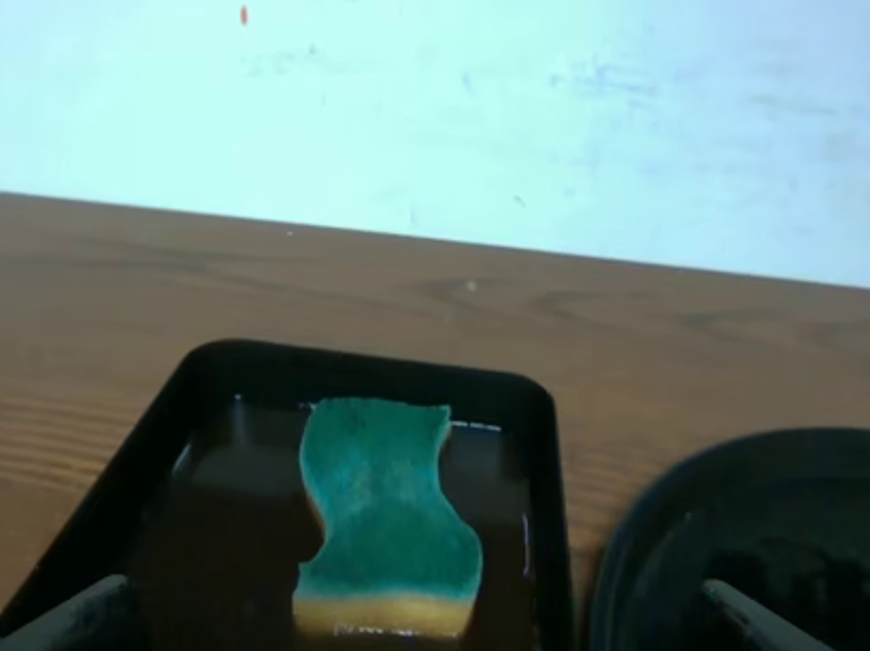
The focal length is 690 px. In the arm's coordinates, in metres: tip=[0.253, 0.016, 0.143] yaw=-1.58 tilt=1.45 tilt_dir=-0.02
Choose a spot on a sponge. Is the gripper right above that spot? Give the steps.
Sponge: at (390, 490)
Going straight down, the gripper lands: below the image
Gap right in the image ≈ 0.001 m
Gap up in the image ≈ 0.159 m
Image right, in the arm's axes = (cos(yaw), sin(yaw)) = (cos(-1.58), sin(-1.58)) = (-0.009, -1.000)
Image up, in the arm's axes = (-sin(yaw), cos(yaw)) = (1.000, -0.009)
Move = gap right · image right + gap up · image up = 0.001 · (-0.009, -1.000) + 0.159 · (1.000, -0.009) = (0.159, -0.002) m
Target = tip + move = (0.253, 0.016) + (0.159, -0.002) = (0.412, 0.014) m
Distance to move = √(0.159² + (-0.002)²) = 0.159 m
Lined up (within 0.02 m)? 0.159 ≥ 0.02, so no
